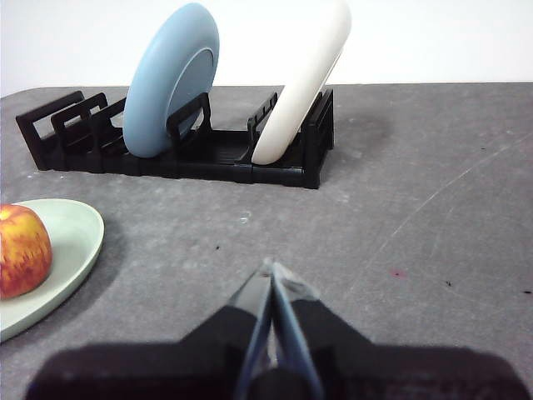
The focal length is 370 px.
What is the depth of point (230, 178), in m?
0.453
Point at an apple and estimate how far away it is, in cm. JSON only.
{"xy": [27, 247], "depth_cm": 29.4}
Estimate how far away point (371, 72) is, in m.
0.722
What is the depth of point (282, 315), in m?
0.102
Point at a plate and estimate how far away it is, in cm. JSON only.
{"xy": [176, 68], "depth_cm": 39.4}
